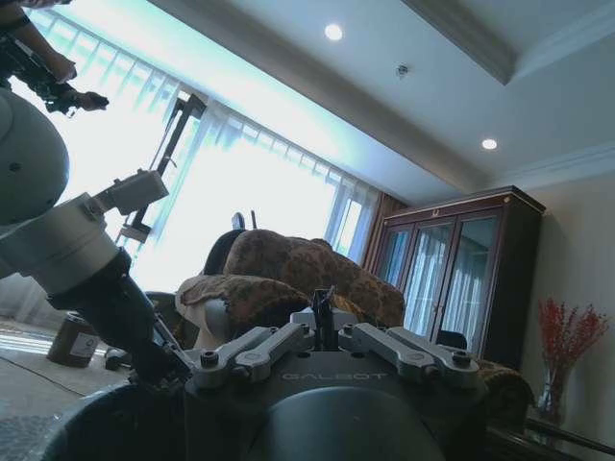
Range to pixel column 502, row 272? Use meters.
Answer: Close to 2.770 m.
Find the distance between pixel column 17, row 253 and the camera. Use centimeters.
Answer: Pixel column 17, row 253 sits about 26.4 cm away.
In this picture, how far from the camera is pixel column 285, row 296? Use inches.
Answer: About 38.6 in from the camera.
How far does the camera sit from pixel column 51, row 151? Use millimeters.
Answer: 267 mm.
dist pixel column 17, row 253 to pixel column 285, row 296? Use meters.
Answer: Around 0.748 m, point to point.
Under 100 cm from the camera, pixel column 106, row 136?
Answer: No.
